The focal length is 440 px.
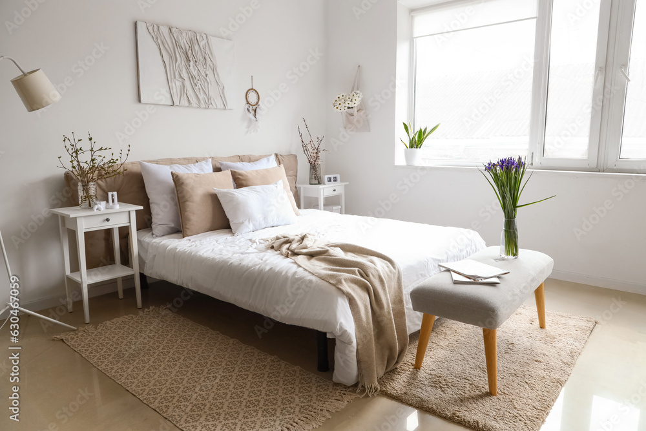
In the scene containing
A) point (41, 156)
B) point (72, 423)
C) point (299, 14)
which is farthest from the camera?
point (299, 14)

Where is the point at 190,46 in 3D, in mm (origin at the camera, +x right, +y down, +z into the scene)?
(-1097, -1400, 3656)

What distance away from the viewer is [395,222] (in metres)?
3.45

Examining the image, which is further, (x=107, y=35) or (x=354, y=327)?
(x=107, y=35)

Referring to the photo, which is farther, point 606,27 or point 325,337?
point 606,27

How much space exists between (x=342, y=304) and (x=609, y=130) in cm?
277

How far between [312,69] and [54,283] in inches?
128

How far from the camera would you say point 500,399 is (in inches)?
77.2

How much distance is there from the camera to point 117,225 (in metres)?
2.93

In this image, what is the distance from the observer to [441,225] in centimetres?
434

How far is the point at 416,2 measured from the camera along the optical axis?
4371 mm

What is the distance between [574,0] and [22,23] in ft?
13.3

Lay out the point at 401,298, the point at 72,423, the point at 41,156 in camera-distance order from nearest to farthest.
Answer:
1. the point at 72,423
2. the point at 401,298
3. the point at 41,156

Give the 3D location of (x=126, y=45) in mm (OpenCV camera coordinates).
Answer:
(-1478, -1277, 3309)

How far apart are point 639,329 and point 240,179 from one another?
9.46 feet

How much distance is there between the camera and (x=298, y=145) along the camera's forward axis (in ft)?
15.6

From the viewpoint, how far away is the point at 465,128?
4309 mm

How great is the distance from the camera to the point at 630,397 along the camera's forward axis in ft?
6.55

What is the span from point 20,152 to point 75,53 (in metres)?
0.77

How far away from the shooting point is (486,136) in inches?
165

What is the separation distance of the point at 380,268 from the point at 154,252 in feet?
5.41

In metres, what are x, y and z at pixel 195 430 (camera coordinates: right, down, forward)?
(-0.51, 0.87, 1.78)

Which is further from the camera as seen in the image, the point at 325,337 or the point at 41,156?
the point at 41,156
